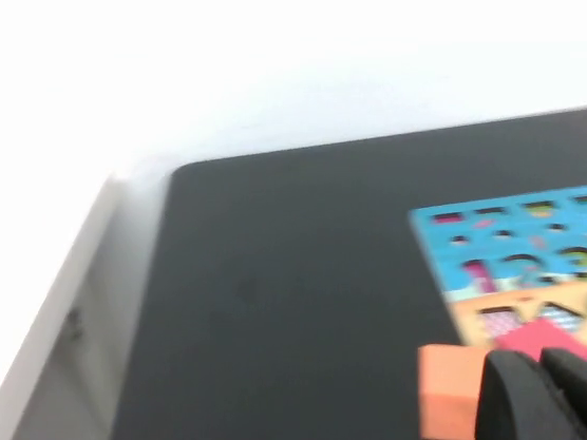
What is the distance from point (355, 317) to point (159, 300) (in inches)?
5.49

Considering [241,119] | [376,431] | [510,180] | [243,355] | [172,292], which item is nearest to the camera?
[376,431]

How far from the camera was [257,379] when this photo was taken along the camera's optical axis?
1.202 feet

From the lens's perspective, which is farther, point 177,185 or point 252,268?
point 177,185

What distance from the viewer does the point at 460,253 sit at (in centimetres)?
44.1

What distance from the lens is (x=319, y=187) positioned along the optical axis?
0.561 m

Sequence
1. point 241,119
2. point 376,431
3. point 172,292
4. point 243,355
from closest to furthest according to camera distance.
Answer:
point 376,431 < point 243,355 < point 172,292 < point 241,119

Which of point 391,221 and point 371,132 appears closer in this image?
point 391,221

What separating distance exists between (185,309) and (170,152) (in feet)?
0.853

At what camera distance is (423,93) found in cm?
62.8

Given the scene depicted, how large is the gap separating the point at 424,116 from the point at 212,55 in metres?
0.215

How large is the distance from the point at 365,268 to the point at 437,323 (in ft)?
0.247

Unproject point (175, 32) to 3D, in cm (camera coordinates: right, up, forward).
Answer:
(-10.8, 17.2, 59.4)

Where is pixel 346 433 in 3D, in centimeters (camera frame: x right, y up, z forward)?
(2.7, -10.8, 32.4)

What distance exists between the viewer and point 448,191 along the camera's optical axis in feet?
1.717

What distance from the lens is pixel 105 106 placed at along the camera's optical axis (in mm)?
625

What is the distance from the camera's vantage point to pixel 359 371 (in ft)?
1.181

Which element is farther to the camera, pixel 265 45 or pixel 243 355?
pixel 265 45

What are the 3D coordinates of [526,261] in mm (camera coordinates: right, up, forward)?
(152, -27, 424)

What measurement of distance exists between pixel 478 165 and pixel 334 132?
0.155 metres

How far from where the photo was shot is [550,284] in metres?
0.402

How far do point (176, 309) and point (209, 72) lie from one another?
0.885 feet

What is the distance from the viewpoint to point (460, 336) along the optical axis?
0.371 metres
